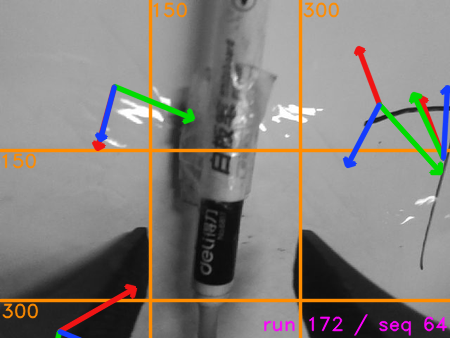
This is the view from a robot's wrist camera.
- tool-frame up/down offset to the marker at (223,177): Up: 30 mm
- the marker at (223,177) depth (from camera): 102 mm
